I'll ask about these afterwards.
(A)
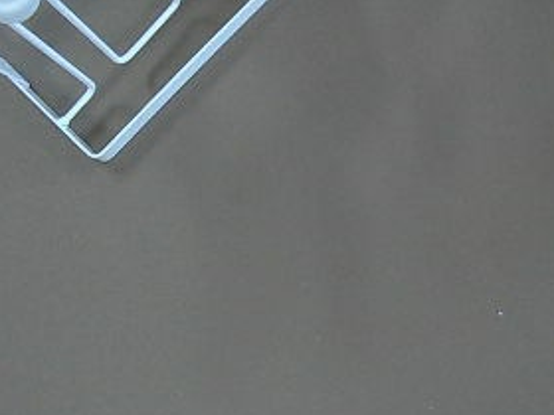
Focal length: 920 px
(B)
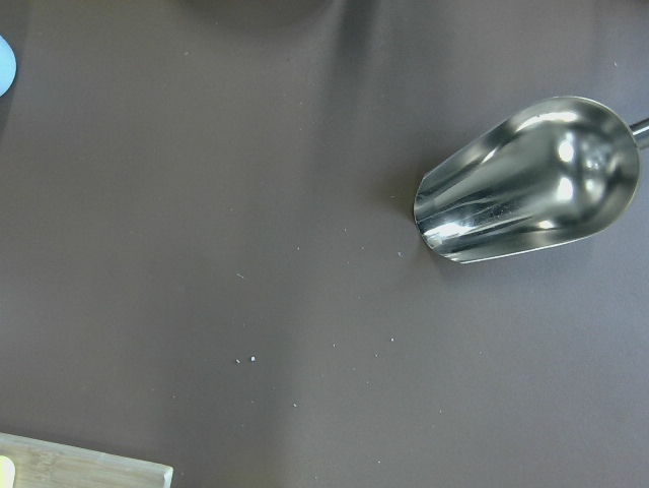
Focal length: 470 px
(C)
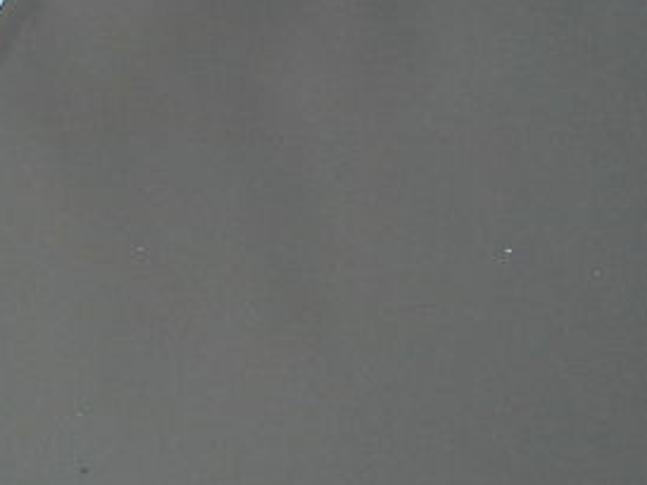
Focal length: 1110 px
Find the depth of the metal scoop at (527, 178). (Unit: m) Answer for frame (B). 0.327 m.
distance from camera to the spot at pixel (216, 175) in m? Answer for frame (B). 0.351 m.
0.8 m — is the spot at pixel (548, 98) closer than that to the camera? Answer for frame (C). Yes.
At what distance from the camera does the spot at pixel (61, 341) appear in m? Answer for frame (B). 0.339 m.
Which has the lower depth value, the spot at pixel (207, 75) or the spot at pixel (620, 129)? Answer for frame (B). The spot at pixel (620, 129).
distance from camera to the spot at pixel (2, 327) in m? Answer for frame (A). 0.464 m.
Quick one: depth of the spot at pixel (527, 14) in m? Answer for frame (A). 0.440 m.
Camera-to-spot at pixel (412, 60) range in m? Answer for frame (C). 0.377 m.
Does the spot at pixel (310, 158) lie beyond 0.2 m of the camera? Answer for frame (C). Yes.
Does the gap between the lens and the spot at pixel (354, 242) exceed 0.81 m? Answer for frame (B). No.
